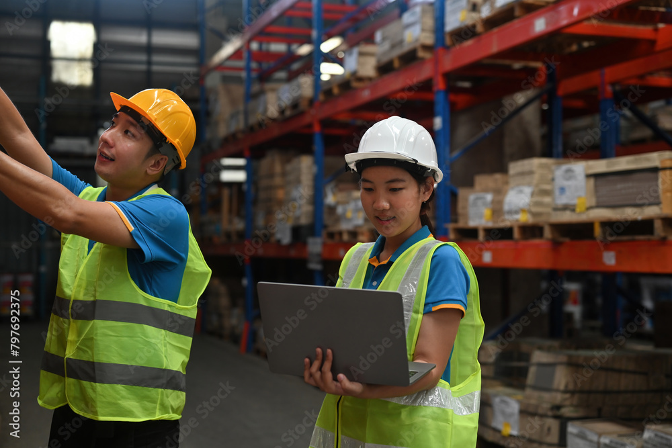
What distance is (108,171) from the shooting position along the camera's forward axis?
2188mm

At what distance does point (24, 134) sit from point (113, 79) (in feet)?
54.5

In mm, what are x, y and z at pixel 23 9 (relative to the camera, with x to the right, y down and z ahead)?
(-8234, -5661, 17094)

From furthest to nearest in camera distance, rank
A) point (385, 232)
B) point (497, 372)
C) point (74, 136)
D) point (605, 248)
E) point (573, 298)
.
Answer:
point (74, 136) → point (573, 298) → point (497, 372) → point (605, 248) → point (385, 232)

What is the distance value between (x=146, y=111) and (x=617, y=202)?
3.47 meters

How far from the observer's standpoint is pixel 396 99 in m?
8.32

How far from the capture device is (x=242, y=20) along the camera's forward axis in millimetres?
17656

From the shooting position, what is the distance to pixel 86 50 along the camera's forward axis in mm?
17547

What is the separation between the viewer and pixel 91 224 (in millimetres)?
1862

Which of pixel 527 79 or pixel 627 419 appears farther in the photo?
pixel 527 79

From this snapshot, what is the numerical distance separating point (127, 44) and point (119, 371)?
1744 centimetres

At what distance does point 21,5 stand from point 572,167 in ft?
54.2

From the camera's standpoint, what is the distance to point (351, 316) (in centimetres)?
174

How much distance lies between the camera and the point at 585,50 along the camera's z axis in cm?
611

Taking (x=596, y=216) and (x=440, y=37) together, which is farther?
(x=440, y=37)

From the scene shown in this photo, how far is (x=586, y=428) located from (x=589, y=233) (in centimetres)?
161

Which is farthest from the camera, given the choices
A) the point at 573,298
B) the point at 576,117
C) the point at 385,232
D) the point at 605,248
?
the point at 573,298

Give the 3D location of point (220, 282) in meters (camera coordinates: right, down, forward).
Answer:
(-2.31, 1.17, 12.95)

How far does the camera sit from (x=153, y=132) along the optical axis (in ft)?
7.41

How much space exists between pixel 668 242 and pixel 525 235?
4.54 feet

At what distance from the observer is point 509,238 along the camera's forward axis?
19.8 feet

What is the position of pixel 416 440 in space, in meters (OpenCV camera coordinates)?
(0.23, 0.61, 1.83)
